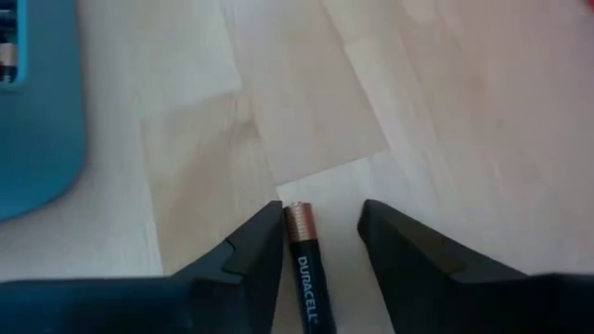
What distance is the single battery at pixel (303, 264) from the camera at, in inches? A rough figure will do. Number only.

3

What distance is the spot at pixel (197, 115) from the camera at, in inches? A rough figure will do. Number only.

4

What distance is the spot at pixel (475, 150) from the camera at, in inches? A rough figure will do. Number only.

4

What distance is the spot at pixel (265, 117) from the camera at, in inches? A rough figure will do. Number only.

4

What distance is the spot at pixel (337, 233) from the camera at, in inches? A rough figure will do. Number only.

4

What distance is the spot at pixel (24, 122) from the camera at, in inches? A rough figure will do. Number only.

3

